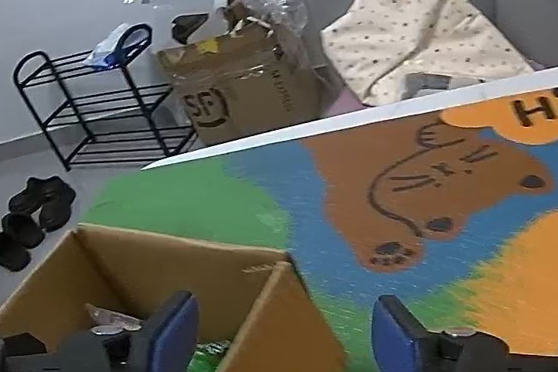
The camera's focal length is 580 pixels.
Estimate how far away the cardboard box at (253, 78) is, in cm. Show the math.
Actual span ~ 41.7 cm
Edges: (182, 102), (300, 63)
Span in the image = sqrt((300 - 182)**2 + (102 - 63)**2) = 124 px
Depth = focal length * actual span / span in the image = 580 * 41.7 / 124 = 195.0 cm
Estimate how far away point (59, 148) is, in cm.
248.0
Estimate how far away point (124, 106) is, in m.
2.279
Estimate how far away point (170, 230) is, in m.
0.484
